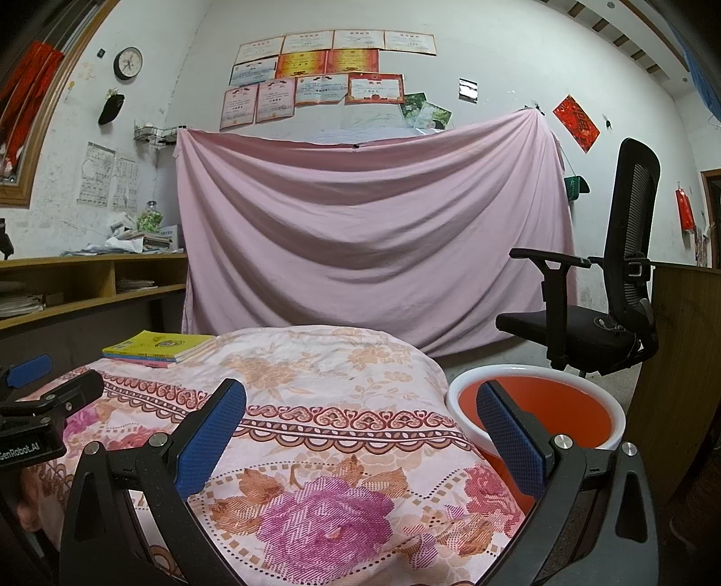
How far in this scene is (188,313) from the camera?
1042mm

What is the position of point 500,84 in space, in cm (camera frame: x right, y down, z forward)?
(79.3, -119.8, 102.0)

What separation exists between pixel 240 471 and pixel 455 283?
1.085 m

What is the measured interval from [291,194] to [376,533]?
116.7 centimetres

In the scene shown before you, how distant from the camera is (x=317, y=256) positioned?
110.3cm

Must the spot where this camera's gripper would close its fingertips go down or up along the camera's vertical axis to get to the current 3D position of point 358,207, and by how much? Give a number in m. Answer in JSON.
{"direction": "up", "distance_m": 0.423}

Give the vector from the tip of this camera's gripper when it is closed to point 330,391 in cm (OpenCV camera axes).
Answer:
(-3.0, 6.0, 15.4)

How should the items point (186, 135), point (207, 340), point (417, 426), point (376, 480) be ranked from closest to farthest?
point (376, 480) < point (417, 426) < point (207, 340) < point (186, 135)

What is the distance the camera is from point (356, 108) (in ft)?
3.529

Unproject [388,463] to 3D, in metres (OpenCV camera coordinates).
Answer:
(0.023, 0.120, 0.179)

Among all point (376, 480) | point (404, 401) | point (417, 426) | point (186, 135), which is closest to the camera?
point (376, 480)

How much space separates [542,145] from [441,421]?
147.4 cm

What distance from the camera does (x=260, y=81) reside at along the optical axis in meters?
1.052

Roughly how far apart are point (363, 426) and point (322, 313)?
884 mm

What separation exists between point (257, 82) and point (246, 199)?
72.3 centimetres

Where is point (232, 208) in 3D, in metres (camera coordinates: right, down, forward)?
(-0.541, -0.403, 1.070)

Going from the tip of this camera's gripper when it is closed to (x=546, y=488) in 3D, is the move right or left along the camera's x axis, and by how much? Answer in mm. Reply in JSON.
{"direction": "right", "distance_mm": 45}

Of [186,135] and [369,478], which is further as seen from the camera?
[186,135]

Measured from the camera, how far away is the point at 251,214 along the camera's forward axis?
107.5 cm

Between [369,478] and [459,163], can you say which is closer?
[369,478]

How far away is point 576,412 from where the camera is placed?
0.322 m

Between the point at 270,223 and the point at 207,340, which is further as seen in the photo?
the point at 270,223

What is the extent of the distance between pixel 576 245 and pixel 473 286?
2.192ft

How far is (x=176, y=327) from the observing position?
3.971ft

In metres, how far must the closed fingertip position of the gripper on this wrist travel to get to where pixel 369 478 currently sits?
0.094

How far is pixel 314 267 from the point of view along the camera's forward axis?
1113mm

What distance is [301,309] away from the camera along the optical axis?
109.3 centimetres
